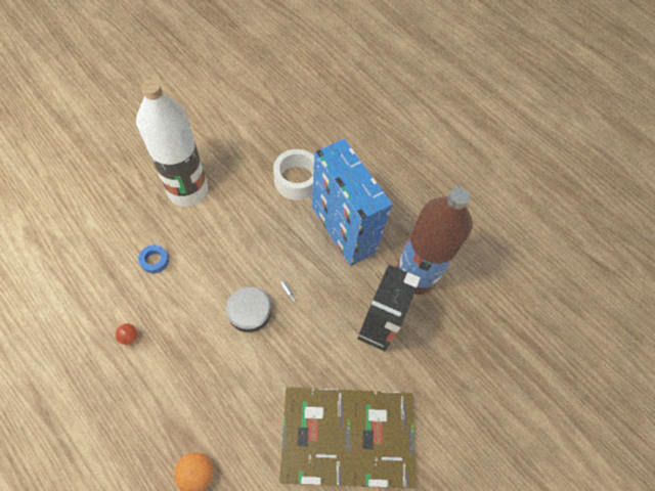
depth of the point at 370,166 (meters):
1.160
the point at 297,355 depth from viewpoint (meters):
0.963
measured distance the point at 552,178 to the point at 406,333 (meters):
0.520
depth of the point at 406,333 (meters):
0.993
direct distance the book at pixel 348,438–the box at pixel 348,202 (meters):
0.413
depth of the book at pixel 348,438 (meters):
0.892
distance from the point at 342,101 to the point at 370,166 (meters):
0.196
